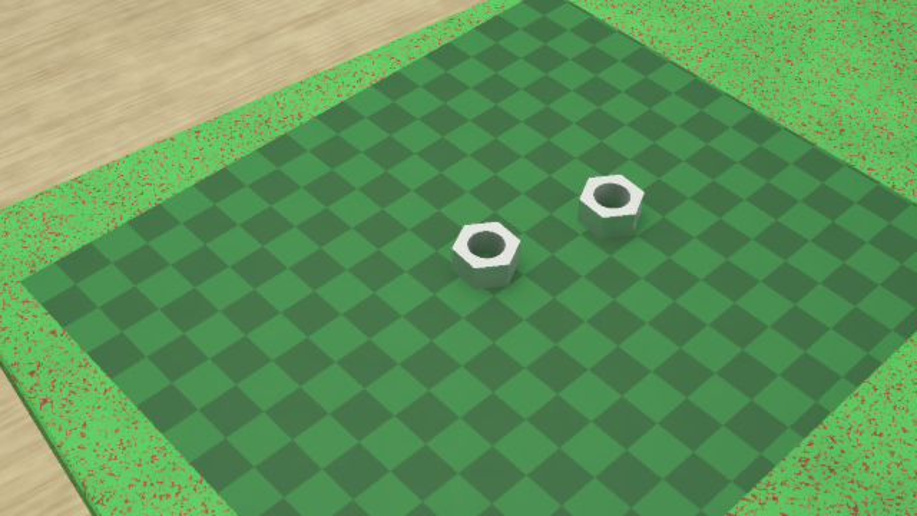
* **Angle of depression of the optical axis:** 47 degrees
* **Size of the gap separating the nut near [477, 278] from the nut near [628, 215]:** 5.6 cm
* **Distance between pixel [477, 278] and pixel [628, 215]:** 11.1 cm
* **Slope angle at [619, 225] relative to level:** 90 degrees
